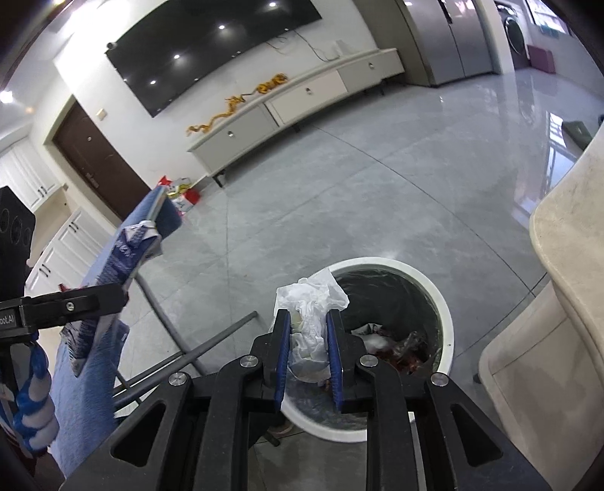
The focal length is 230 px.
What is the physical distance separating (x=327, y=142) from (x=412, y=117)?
20.83 inches

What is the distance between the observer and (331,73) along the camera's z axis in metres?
1.274

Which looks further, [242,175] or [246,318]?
[242,175]

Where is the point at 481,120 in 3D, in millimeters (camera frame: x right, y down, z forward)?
(883, -692, 774)

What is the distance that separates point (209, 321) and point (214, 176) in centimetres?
120.0

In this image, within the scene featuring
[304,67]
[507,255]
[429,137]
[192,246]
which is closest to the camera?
[507,255]

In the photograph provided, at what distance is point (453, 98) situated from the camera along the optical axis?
1.007 m

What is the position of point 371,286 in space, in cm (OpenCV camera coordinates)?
(9.6, 4.3, 33.6)

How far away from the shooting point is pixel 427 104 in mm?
1083

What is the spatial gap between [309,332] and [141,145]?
7.065ft

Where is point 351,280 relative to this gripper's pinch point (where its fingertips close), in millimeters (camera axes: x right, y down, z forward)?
(65, -2, 211)

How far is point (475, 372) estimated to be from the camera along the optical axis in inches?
13.04

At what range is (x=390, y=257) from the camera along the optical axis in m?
0.604

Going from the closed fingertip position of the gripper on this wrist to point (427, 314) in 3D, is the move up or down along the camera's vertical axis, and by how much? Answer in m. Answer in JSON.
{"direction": "down", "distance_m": 0.036}

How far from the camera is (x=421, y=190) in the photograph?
2.286ft

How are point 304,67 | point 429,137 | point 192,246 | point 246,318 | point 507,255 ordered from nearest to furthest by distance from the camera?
point 507,255, point 246,318, point 429,137, point 192,246, point 304,67

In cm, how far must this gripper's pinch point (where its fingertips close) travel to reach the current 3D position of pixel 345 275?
21.1

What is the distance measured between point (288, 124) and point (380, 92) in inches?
33.32

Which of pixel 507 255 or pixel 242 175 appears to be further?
pixel 242 175

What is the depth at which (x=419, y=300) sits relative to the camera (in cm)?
27.1

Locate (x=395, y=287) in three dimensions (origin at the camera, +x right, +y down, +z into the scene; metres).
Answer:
(0.124, 0.043, 0.307)

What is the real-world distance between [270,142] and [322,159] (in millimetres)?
768

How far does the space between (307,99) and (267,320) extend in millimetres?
1486

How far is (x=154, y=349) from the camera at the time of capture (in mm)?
887

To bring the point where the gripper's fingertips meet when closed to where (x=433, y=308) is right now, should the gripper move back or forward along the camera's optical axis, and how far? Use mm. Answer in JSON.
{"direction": "forward", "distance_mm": 109}

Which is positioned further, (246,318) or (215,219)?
(215,219)

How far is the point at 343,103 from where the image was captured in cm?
160.7
